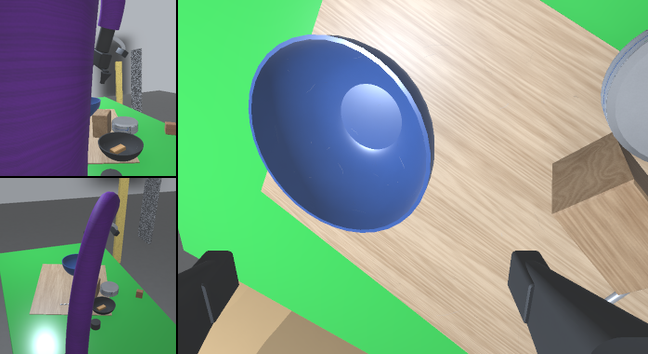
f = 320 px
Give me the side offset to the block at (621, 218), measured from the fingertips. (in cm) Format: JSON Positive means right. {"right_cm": 13.2}
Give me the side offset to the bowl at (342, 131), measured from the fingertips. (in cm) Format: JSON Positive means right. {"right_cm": -4.6}
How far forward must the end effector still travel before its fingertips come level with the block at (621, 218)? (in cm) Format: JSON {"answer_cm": 6.1}
